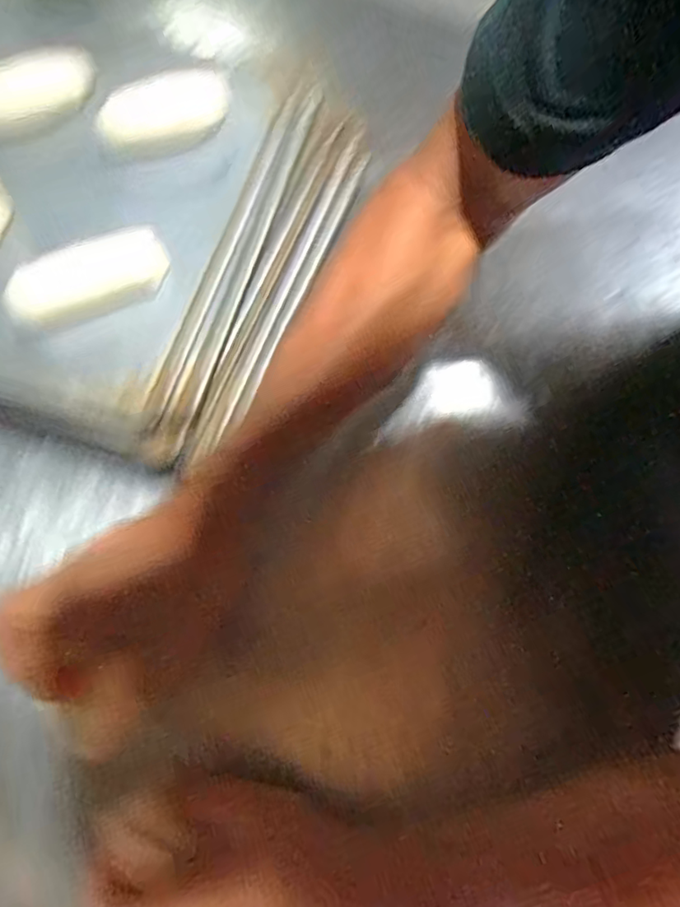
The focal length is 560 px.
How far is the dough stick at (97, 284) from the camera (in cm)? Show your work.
Endpoints: (6, 308), (168, 254)
Physical size ≈ 11.8 cm
Apparent size = √((168 − 6)² + (308 − 254)²) = 171 px
Distance from the camera = focal length × physical size ÷ apparent size = 560 × 11.8 ÷ 171 = 38.6 cm
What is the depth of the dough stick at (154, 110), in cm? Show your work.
Endpoints: (95, 129), (230, 95)
Physical size ≈ 10.8 cm
Apparent size = √((230 − 95)² + (129 − 95)²) = 139 px
Distance from the camera = focal length × physical size ÷ apparent size = 560 × 10.8 ÷ 139 = 43.5 cm
